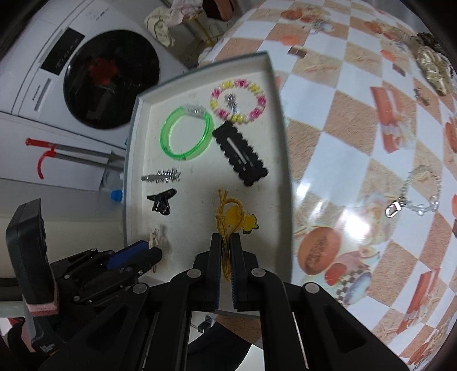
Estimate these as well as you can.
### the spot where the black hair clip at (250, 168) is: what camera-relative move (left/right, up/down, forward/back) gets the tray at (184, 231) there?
7.4 cm to the right / 7.1 cm up / 3.2 cm back

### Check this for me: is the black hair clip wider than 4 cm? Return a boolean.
false

